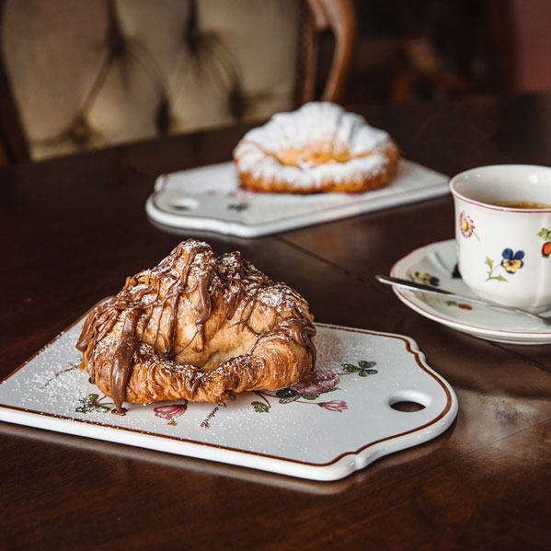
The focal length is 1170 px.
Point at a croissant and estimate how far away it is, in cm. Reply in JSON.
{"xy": [198, 331], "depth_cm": 62.9}
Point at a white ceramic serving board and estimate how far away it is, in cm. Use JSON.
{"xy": [272, 209], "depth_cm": 90.9}
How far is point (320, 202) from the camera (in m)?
0.924
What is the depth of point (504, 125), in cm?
112.4
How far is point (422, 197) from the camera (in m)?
0.927
